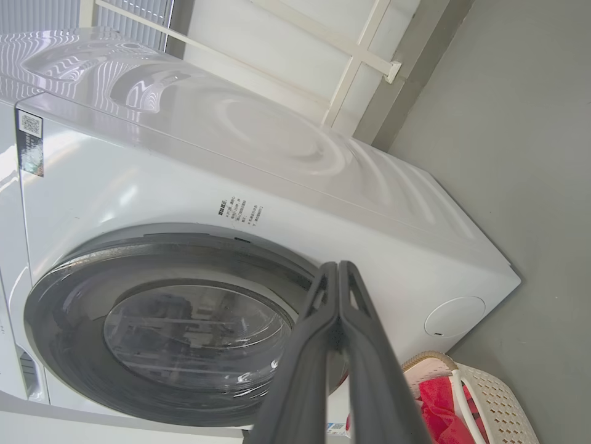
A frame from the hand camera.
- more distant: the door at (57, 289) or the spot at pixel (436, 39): the spot at pixel (436, 39)
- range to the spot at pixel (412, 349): 53.0 centimeters
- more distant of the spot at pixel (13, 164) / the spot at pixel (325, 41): the spot at pixel (325, 41)
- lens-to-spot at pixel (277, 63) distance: 119.9 centimeters
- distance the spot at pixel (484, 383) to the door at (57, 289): 57.7 centimeters
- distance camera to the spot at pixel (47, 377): 51.1 centimeters
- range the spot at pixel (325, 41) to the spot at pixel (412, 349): 109.8 centimeters
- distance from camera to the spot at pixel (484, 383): 39.1 centimeters
